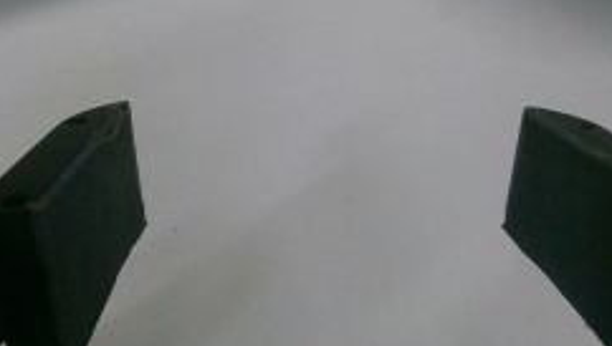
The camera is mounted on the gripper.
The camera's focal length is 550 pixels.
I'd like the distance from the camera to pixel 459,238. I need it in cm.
16.0 cm
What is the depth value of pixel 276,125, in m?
0.166 m
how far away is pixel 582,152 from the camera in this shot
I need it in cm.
8.9 cm
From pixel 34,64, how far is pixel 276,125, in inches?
2.9 in
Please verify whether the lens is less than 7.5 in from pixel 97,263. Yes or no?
yes
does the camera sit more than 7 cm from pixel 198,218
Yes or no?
yes
